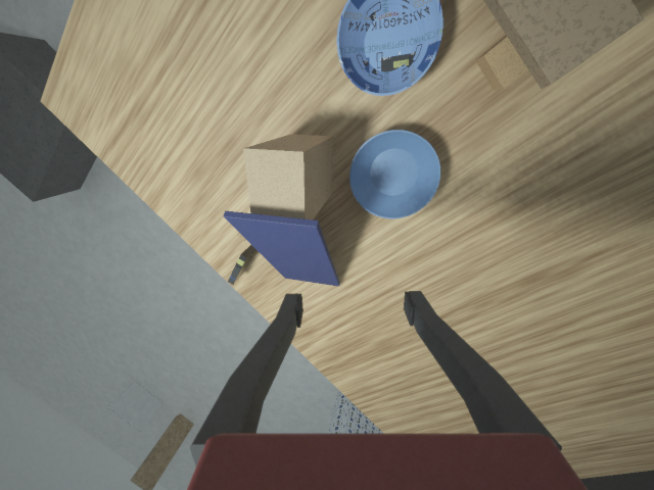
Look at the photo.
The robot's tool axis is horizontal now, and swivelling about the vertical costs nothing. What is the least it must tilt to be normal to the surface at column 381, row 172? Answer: about 90 deg
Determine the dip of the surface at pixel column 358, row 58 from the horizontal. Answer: about 53 deg
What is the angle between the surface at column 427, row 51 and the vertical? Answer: about 33 deg
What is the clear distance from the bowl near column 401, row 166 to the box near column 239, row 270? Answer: about 170 millimeters
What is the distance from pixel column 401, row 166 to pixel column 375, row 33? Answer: about 129 millimeters
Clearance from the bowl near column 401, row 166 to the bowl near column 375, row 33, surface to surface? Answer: about 31 millimeters
